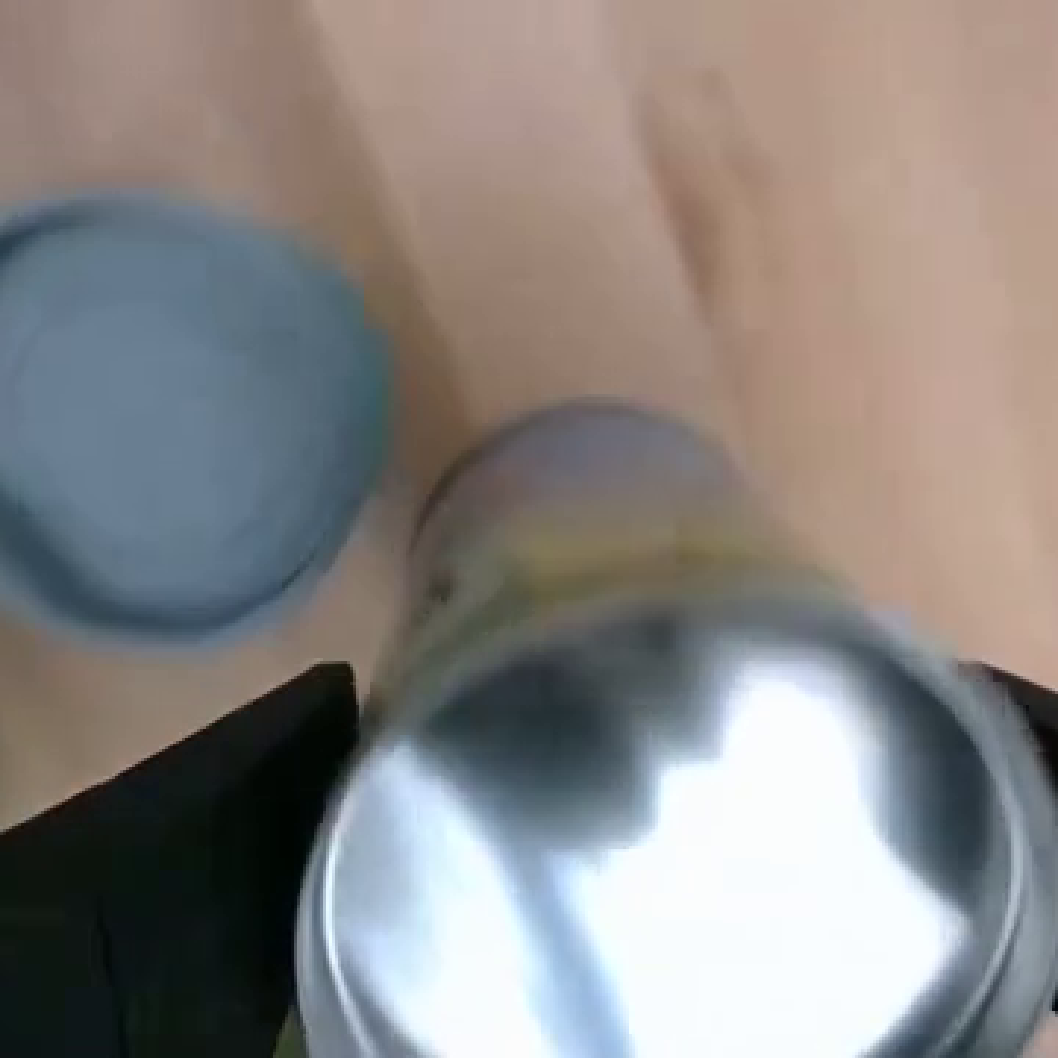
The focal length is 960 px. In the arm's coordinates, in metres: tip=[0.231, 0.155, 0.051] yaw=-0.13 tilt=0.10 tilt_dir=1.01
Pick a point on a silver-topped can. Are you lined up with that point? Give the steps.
Silver-topped can: at (668, 809)
Spot straight below the gripper: (665, 697)
Offset right in the image ≈ -0.003 m
Offset up in the image ≈ 0.004 m
Image right, in the arm's axes = (cos(yaw), sin(yaw)) = (cos(-0.13), sin(-0.13)) = (0.992, -0.130)
Image up, in the arm's axes = (-sin(yaw), cos(yaw)) = (0.130, 0.992)
Move = offset right × image right + offset up × image up = -0.003 × (0.992, -0.130) + 0.004 × (0.130, 0.992) = (-0.002, 0.004) m
Target = tip + move = (0.231, 0.155) + (-0.002, 0.004) = (0.229, 0.159) m
Length of the move = √((-0.002)² + 0.004²) = 0.004 m
Lined up (within 0.02 m)? 0.004 < 0.02, so yes
